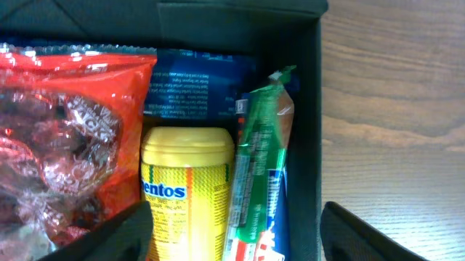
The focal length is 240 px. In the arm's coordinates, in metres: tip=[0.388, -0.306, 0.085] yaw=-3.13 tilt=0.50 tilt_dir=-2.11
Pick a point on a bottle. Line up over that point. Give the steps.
Bottle: at (187, 153)
Spot straight below the gripper: (213, 188)
Gap right in the picture ≈ -0.015 m
Gap up in the picture ≈ 0.021 m
Picture right, in the arm's axes = (cos(yaw), sin(yaw)) = (cos(-3.13), sin(-3.13)) = (-1.000, -0.012)
Picture up, in the arm's axes = (-sin(yaw), cos(yaw)) = (0.012, -1.000)
Move = gap right × picture right + gap up × picture up = -0.015 × (-1.000, -0.012) + 0.021 × (0.012, -1.000) = (0.015, -0.021) m
New position = tip + move = (0.388, -0.306) + (0.015, -0.021) = (0.403, -0.327) m
Length of the move = √(0.015² + (-0.021)²) = 0.026 m
Lined up to begin with (within 0.02 m)? 0.026 ≥ 0.02, so no
